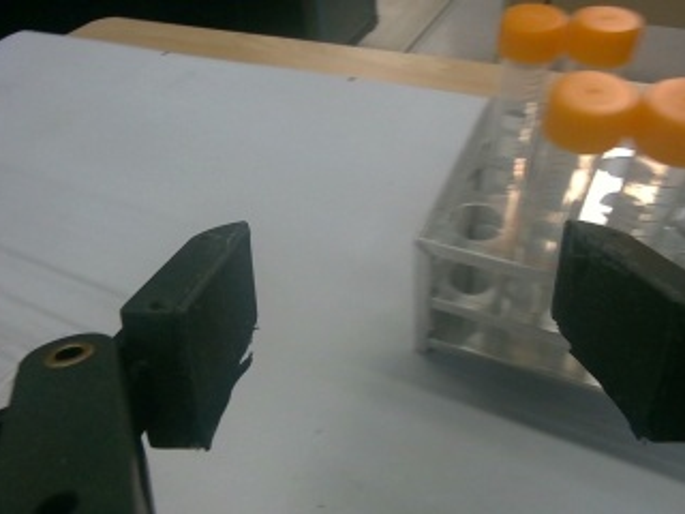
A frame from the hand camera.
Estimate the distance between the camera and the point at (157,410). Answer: Roughly 73 millimeters
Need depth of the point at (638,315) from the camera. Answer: Roughly 74 millimeters
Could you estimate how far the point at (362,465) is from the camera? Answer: Roughly 180 millimeters
